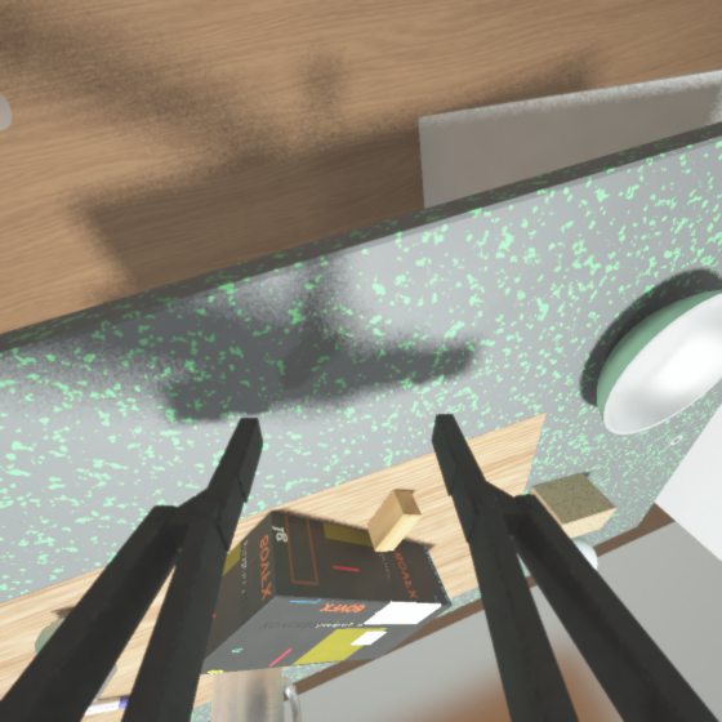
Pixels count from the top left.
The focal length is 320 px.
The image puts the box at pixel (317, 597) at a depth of 19.7 cm.
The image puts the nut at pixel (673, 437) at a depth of 34.3 cm.
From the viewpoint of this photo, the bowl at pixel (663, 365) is 25.6 cm away.
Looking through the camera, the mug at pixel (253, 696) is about 30.3 cm away.
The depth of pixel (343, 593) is 21.2 cm.
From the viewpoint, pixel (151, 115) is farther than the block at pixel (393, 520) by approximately 47.1 cm.
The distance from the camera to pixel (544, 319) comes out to 19.7 cm.
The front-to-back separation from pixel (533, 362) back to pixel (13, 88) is 42.0 cm.
